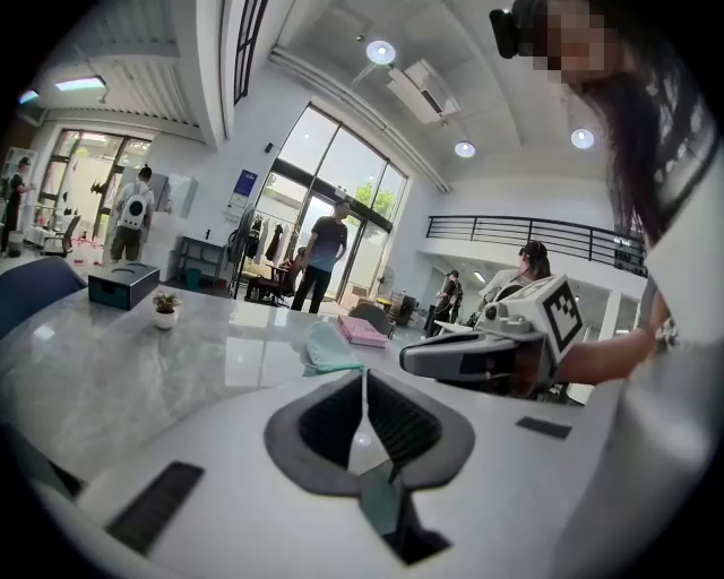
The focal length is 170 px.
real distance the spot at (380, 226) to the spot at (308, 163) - 2.43 m.
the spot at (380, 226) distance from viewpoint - 4.58 m.
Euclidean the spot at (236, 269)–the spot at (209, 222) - 0.95 m.
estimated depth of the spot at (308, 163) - 3.10 m.
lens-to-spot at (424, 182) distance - 4.74 m.
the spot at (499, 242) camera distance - 3.40 m.
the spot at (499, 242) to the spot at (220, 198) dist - 5.86 m.
